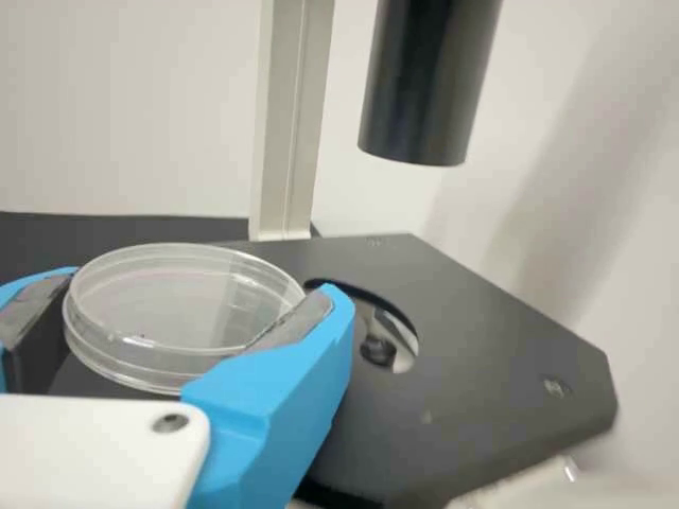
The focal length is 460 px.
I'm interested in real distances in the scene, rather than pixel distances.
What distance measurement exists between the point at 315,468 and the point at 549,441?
3.27 inches

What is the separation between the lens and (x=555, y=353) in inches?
8.17

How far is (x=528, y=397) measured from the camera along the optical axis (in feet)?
0.583

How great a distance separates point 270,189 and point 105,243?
18.16 inches

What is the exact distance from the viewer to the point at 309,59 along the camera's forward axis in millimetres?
292

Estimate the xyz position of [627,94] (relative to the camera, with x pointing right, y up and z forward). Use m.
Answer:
(0.155, 0.086, 0.252)

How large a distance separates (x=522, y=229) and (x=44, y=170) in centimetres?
72.5

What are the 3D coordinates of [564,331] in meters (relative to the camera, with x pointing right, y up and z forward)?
(0.110, -0.038, 0.227)

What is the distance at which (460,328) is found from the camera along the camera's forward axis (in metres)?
0.218

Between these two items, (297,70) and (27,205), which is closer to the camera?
(297,70)

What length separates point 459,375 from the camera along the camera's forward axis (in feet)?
0.605

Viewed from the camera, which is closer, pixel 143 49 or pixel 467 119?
pixel 467 119

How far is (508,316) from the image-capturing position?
0.769 feet

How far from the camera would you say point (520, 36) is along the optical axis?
0.327 metres

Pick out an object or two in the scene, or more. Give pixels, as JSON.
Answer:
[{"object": "clear round petri dish", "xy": [174, 301]}]

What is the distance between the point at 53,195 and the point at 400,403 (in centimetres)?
77.0

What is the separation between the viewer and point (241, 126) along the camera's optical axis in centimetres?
78.4
